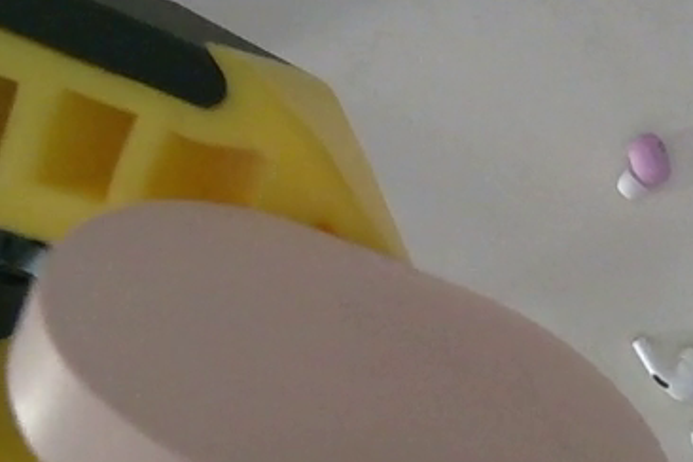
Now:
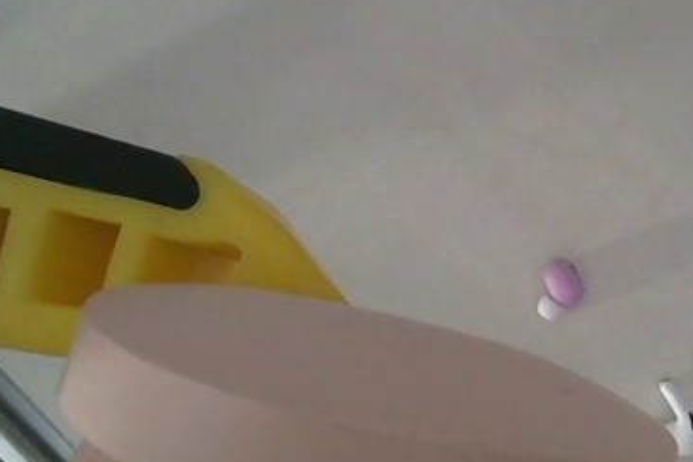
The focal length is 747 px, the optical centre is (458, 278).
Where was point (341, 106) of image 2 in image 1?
out of view
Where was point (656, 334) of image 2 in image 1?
out of view
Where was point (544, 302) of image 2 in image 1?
[625, 178]
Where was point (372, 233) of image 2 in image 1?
[453, 88]
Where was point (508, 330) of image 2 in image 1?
[583, 204]
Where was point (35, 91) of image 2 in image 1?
out of view
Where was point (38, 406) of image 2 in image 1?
hidden
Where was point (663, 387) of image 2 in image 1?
out of view
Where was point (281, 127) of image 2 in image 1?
out of view
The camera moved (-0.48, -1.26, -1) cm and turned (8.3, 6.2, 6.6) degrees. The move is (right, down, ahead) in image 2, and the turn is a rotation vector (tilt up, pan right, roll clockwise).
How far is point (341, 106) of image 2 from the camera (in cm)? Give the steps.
Same point in image 1: out of view, so can't triangulate
Estimated depth ≈ 34.8 cm
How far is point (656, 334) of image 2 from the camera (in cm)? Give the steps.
Same point in image 1: out of view, so can't triangulate
Estimated depth ≈ 33.0 cm
